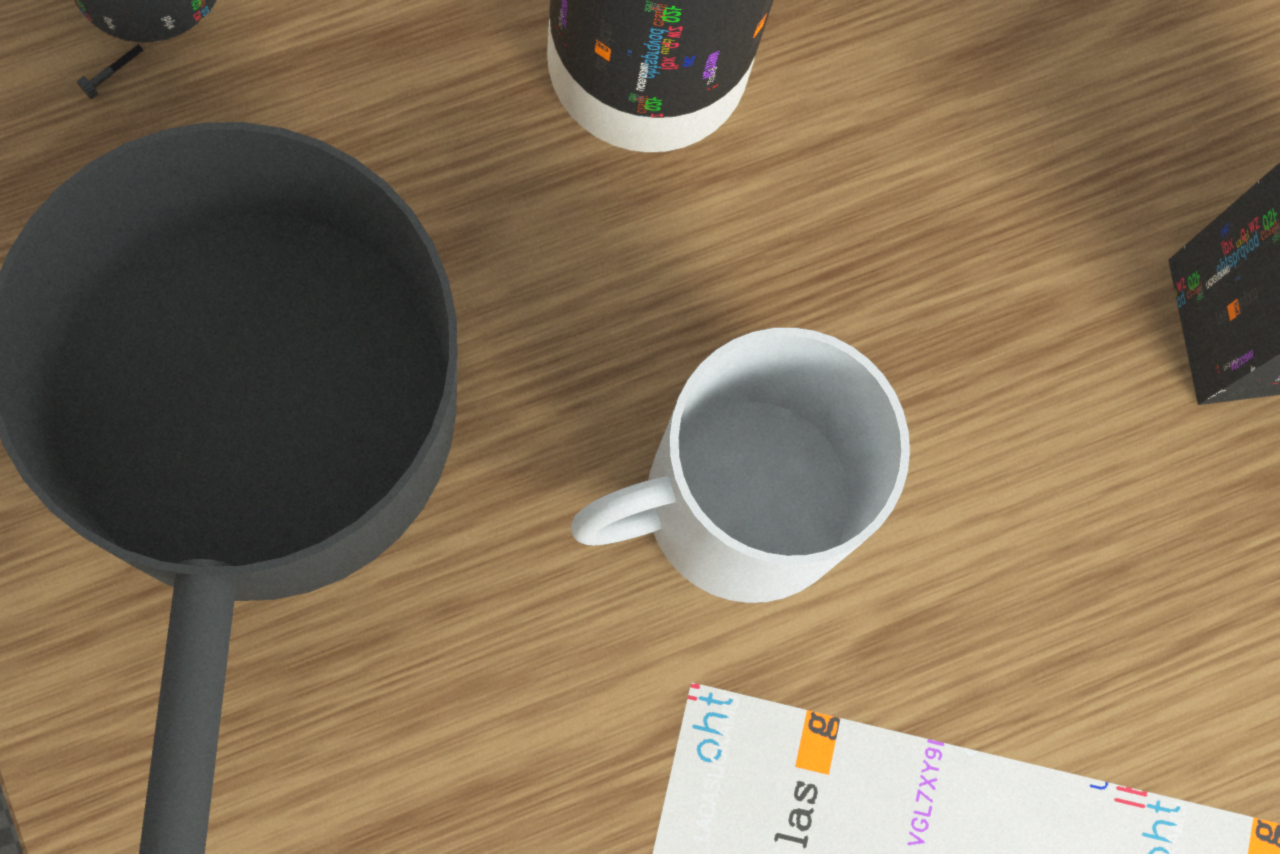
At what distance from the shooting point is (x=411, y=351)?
0.795 metres

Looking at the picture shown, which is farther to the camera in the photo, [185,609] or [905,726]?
[905,726]

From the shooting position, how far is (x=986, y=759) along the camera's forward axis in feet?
2.558

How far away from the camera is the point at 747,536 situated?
78.8 cm

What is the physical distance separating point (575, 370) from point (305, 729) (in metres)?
0.183

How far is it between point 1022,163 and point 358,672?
1.171ft

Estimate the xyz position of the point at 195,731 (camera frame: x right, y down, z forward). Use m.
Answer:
(-0.152, 0.104, 0.659)

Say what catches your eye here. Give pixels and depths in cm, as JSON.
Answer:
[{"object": "mug", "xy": [766, 467], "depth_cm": 79.5}]

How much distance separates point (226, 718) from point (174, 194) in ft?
0.686

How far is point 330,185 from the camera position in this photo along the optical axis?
751 mm

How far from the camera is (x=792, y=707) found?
0.779 m

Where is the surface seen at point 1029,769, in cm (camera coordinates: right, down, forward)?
(15.8, 13.9, 78.0)

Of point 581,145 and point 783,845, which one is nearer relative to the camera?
point 783,845

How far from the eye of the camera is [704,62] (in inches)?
28.97

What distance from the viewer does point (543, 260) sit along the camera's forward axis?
811 mm

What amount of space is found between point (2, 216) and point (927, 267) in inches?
15.32

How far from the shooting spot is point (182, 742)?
2.152 ft
